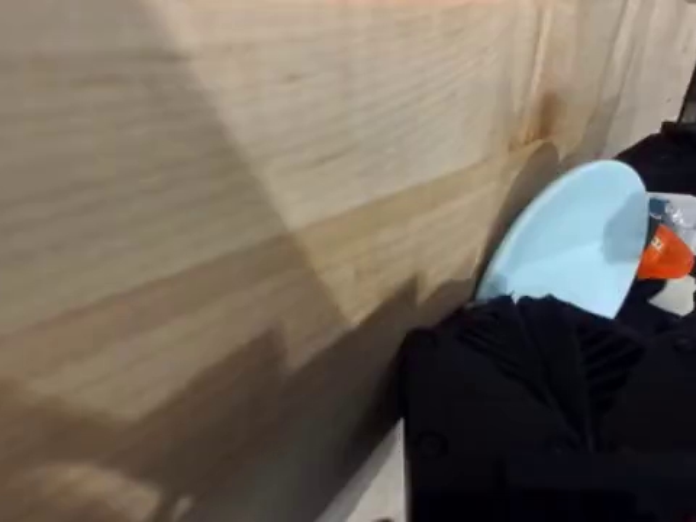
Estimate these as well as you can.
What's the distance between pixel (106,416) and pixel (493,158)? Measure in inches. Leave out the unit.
5.3
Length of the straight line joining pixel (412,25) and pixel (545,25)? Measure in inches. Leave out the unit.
3.5
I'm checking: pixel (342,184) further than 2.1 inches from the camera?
Yes
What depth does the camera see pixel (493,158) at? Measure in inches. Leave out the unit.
6.6
